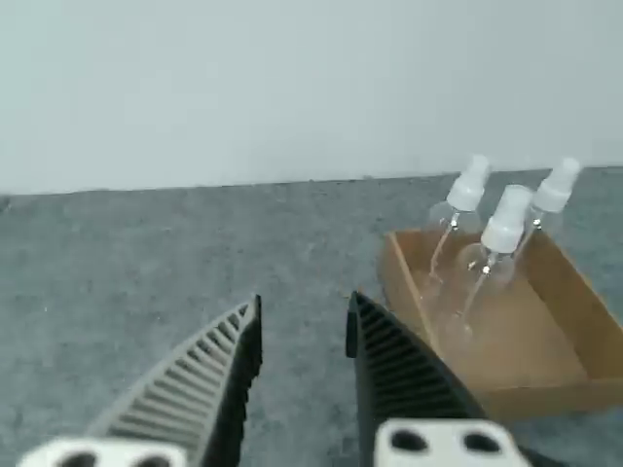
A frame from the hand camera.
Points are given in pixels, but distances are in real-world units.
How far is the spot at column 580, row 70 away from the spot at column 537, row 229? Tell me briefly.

25.5 cm

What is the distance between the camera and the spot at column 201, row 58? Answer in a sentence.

That's 45.1 cm.

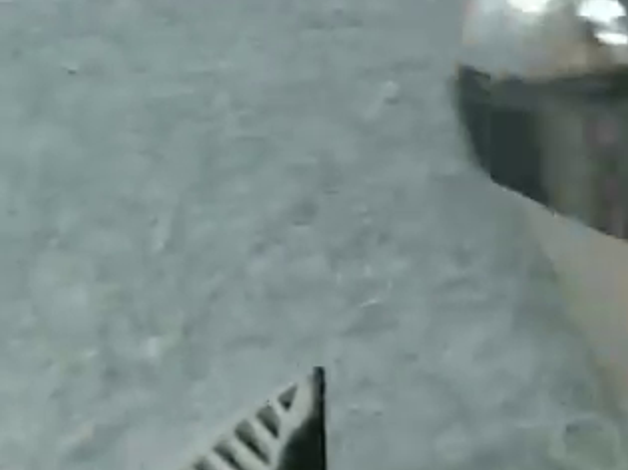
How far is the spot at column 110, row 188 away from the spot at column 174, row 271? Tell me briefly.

5.8 cm

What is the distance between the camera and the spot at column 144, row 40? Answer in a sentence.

That's 47.5 cm.

